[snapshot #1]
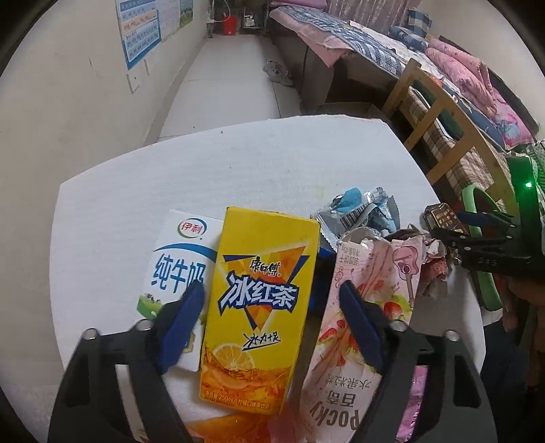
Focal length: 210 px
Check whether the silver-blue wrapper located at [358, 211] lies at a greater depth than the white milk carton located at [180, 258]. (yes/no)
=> yes
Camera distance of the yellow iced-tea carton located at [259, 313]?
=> Seen from the camera, the yellow iced-tea carton located at [259, 313] lies at a depth of 11.0 cm.
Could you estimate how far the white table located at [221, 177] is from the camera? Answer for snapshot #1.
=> The estimated depth of the white table located at [221, 177] from the camera is 20.9 cm.
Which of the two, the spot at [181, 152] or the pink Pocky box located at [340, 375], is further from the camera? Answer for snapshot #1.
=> From the camera's viewpoint, the farther of the spot at [181, 152] and the pink Pocky box located at [340, 375] is the spot at [181, 152].
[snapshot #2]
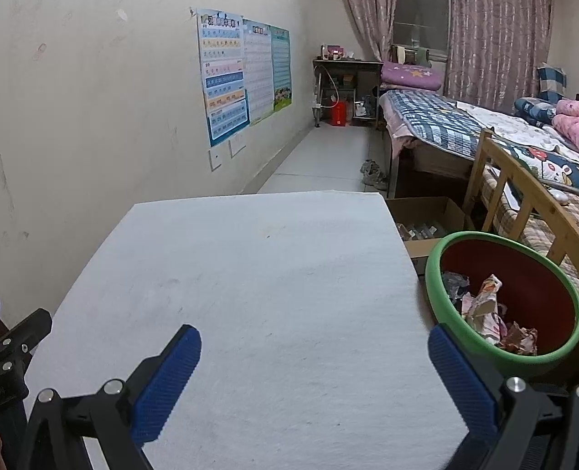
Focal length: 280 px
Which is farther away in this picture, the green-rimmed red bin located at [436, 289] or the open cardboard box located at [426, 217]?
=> Comparing how far the green-rimmed red bin located at [436, 289] and the open cardboard box located at [426, 217] are from the camera, the farther is the open cardboard box.
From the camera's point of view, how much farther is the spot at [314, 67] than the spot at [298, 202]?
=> The distance from the camera to the spot at [314, 67] exceeds that to the spot at [298, 202] by 197.8 cm.
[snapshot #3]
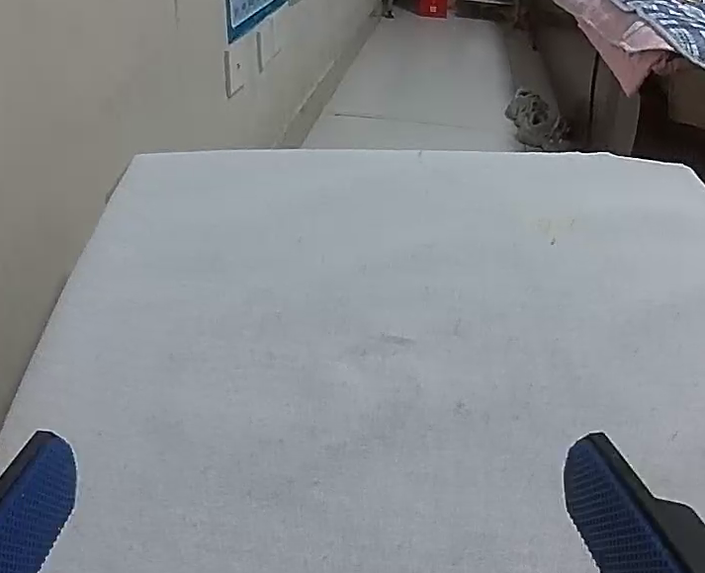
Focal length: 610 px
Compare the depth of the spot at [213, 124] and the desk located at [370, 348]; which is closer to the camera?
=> Of the desk located at [370, 348] and the spot at [213, 124], the one nearer the lens is the desk located at [370, 348].
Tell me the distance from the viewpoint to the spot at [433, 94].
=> The range from the camera to the spot at [433, 94] is 189.4 cm.
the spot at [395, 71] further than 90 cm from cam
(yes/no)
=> yes
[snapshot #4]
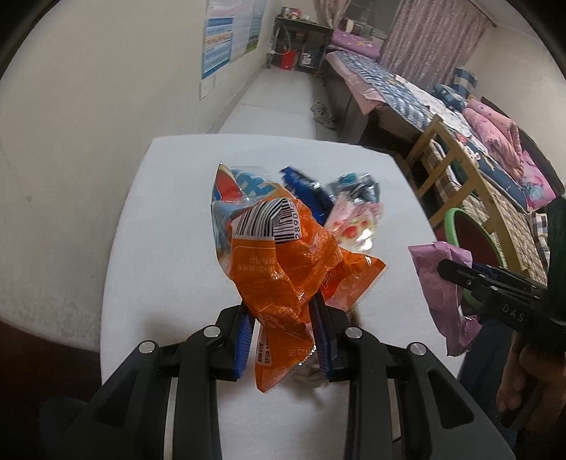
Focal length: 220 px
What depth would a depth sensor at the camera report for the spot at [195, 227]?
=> The range from the camera to the spot at [195, 227] is 26.8 cm.
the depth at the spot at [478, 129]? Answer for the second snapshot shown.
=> The spot at [478, 129] lies at roughly 100.6 cm from the camera.
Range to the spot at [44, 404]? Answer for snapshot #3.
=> The spot at [44, 404] sits 29.8 cm from the camera.
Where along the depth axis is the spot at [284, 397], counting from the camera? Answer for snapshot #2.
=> In camera coordinates, the spot at [284, 397] has a depth of 23.1 cm.
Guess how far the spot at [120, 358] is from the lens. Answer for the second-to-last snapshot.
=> The depth of the spot at [120, 358] is 32.9 cm.
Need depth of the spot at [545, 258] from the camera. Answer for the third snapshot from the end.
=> The spot at [545, 258] sits 30.0 cm from the camera.
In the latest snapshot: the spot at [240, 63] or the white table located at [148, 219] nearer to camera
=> Weighing the spot at [240, 63] against the white table located at [148, 219] for camera distance, the nearer is the white table located at [148, 219].
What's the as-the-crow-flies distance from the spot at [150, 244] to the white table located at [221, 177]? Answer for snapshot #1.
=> The straight-line distance between the spot at [150, 244] and the white table located at [221, 177] is 9.9 cm.
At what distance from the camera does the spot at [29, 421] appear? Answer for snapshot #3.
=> The camera is separated from the spot at [29, 421] by 28.8 cm.
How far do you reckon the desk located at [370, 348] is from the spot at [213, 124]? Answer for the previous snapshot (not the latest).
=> The estimated distance from the spot at [213, 124] to the desk located at [370, 348] is 77.7 cm.
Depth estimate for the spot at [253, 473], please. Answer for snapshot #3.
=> The camera depth at the spot at [253, 473] is 27.5 cm.
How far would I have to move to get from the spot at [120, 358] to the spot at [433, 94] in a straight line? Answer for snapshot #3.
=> The distance from the spot at [120, 358] to the spot at [433, 94] is 174.5 cm.
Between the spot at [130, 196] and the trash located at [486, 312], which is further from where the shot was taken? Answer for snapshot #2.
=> Ranking the trash located at [486, 312] and the spot at [130, 196] by depth, the farther comes out as the spot at [130, 196].
